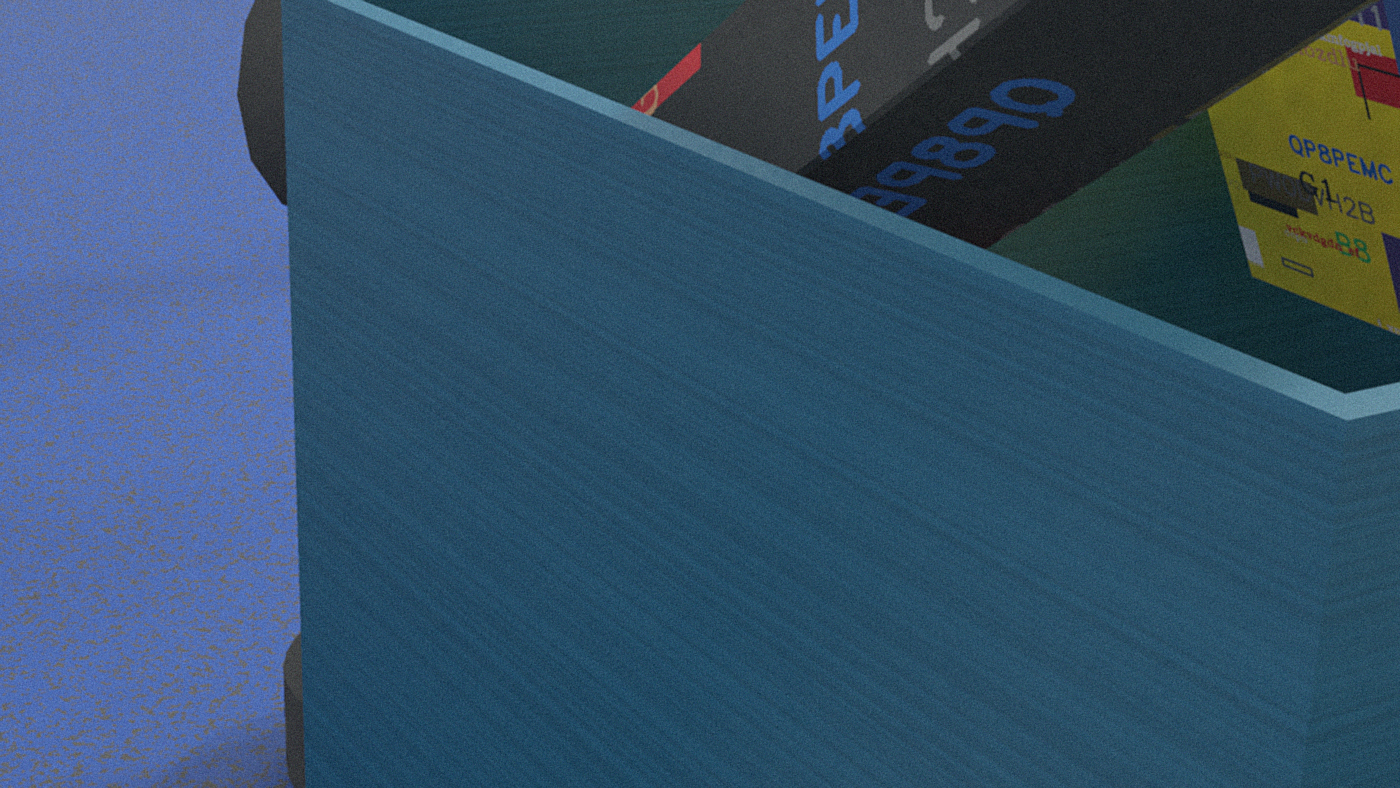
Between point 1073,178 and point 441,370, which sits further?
point 441,370

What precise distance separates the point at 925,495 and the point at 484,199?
0.116 m

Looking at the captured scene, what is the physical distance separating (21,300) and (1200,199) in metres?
0.569

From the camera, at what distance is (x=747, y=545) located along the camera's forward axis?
0.316 metres

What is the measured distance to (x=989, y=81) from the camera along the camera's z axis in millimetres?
328

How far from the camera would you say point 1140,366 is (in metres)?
0.242

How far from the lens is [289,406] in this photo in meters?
0.855

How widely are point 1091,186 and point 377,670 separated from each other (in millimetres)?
207

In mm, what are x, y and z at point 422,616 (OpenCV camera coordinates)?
(-49, 39, 415)

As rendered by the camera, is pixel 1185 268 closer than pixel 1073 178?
No

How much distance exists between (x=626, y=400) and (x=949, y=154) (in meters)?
0.061

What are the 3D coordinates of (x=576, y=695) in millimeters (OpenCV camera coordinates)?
(-19, 47, 367)

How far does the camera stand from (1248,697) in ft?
0.775

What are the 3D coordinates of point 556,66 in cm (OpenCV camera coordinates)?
(-2.8, -6.4, 45.5)

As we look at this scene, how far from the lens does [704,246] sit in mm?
313

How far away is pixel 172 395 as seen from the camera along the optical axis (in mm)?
862

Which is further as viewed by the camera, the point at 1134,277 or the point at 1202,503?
the point at 1134,277

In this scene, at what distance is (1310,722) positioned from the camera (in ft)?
0.753

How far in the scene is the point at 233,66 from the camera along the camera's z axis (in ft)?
4.640

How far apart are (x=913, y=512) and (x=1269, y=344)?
328 mm

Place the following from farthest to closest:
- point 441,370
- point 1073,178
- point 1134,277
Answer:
point 1134,277 > point 441,370 > point 1073,178

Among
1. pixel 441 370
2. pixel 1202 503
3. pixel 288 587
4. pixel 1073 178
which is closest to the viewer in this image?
pixel 1202 503

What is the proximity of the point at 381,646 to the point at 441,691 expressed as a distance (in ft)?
0.084
